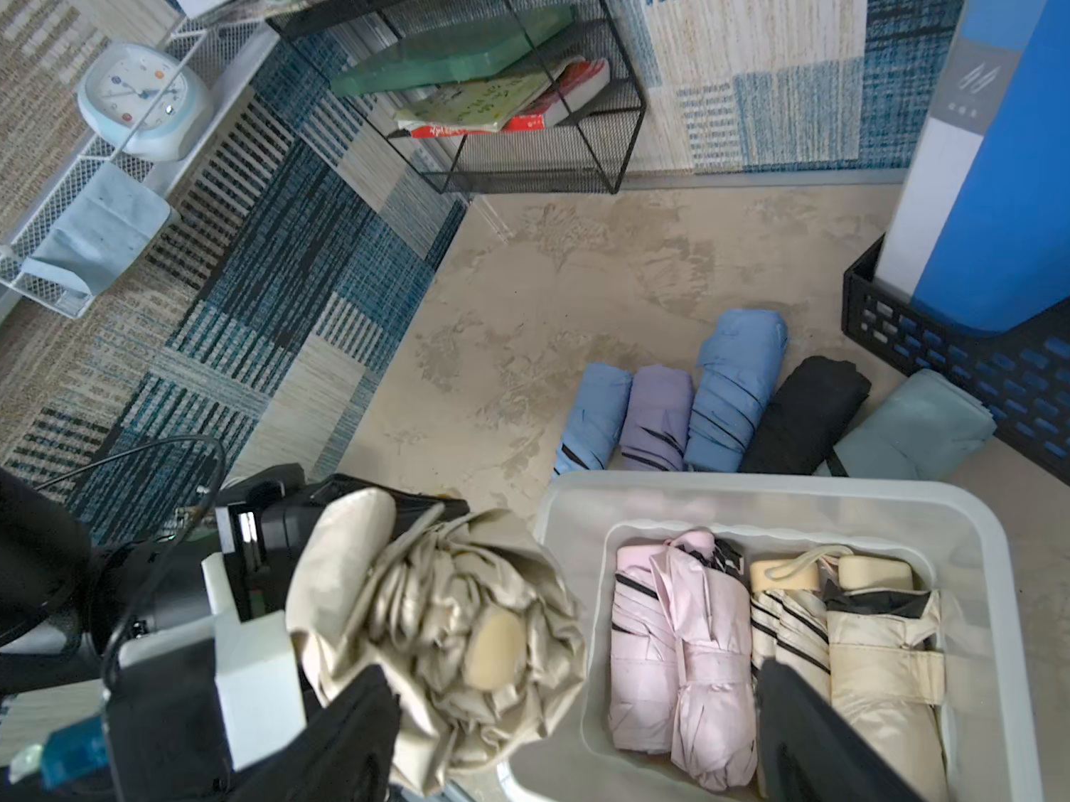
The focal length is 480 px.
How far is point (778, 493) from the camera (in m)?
0.317
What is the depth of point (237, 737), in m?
0.142
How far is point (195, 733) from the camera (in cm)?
14.5
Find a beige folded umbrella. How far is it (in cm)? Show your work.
Pixel: (446, 634)
Edges: (354, 492), (510, 755)
Apparent size = sqrt((510 - 354)^2 + (755 - 492)^2) = 306 px
True size: about 9.4 cm
Depth = focal length * true size / apparent size = 480 * 9.4 / 306 = 14.7 cm
